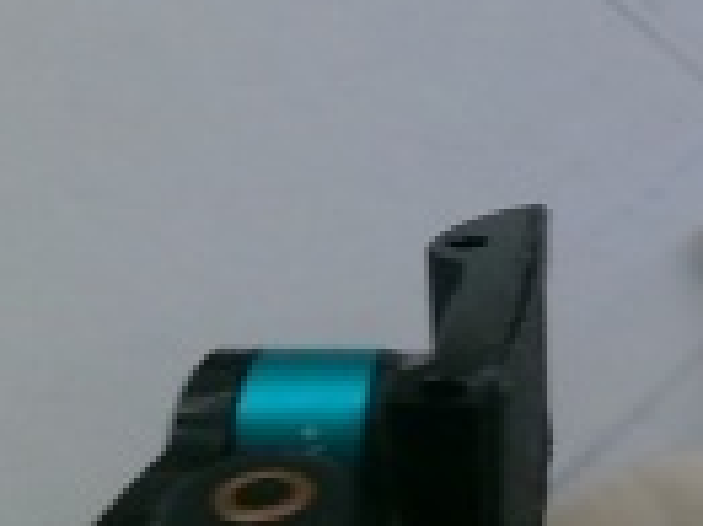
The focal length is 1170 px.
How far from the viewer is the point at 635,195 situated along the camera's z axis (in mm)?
180

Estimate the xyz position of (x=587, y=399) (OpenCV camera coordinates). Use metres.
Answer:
(0.033, 0.019, 0.160)

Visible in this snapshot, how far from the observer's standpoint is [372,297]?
17.1 centimetres

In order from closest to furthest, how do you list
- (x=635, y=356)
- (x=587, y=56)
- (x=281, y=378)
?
(x=281, y=378) → (x=635, y=356) → (x=587, y=56)

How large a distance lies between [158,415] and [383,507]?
84 millimetres

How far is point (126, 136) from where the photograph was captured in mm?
189

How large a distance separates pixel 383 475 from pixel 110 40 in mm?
135

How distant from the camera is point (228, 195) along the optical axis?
0.595 ft

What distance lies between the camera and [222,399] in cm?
8.4

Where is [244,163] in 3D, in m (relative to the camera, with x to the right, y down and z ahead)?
(-0.015, -0.015, 0.185)

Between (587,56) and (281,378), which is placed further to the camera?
(587,56)

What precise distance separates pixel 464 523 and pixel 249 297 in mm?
96

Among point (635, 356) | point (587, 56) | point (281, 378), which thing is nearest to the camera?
point (281, 378)

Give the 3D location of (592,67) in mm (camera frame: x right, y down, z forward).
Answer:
(41, -34, 197)

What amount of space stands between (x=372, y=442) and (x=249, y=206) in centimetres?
10.1

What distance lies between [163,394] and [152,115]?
0.049 m

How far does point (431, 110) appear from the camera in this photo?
0.191 m

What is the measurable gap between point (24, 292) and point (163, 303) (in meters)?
0.019

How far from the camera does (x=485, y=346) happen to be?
0.265ft

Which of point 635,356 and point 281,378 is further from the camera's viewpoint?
point 635,356

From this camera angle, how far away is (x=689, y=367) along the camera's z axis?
16.2 cm

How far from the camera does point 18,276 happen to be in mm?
174
